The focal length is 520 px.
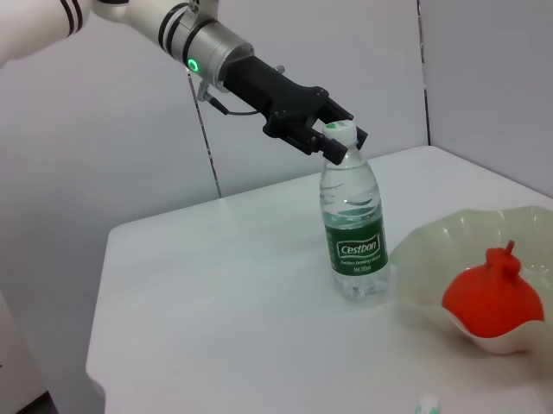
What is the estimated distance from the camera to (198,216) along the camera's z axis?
2.864 feet

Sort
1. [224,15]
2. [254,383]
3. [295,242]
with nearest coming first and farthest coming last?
1. [254,383]
2. [295,242]
3. [224,15]

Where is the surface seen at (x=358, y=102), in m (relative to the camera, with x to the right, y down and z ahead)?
(0.135, -0.189, 0.932)

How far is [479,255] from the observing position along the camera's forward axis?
1.838 feet

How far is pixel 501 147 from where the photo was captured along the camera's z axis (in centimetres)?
77.4

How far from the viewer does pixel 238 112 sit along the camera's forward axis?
0.887 m

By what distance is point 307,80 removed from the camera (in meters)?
0.896

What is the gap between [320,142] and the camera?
486 mm

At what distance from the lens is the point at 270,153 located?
3.047 ft

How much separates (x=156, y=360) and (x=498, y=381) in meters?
0.321

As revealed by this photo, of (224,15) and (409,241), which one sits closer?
(409,241)

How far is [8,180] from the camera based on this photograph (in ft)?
2.748

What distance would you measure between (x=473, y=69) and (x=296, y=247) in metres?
0.384

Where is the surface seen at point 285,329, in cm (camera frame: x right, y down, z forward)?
(0.3, 12.6, 53.9)

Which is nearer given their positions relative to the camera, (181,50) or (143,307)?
(181,50)

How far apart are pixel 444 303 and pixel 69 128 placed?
0.640 meters

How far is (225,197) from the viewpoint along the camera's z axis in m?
0.943

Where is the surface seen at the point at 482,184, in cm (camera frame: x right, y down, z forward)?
(29.5, -3.6, 77.5)

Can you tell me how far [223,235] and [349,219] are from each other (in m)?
0.323

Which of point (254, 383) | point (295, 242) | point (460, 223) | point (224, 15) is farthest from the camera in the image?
point (224, 15)

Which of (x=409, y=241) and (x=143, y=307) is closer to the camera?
(x=409, y=241)

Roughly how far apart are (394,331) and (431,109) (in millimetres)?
560

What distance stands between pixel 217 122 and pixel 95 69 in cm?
20.4
